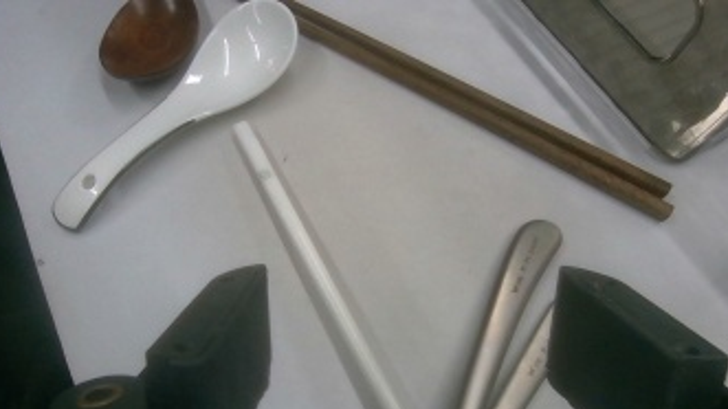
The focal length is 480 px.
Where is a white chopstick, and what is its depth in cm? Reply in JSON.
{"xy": [311, 267], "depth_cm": 19.5}
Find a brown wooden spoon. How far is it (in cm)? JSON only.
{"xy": [148, 40], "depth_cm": 21.2}
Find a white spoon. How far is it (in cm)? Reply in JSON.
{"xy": [238, 64], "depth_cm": 21.6}
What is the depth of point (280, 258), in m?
0.195
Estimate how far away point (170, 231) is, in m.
0.197
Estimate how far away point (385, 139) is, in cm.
22.0
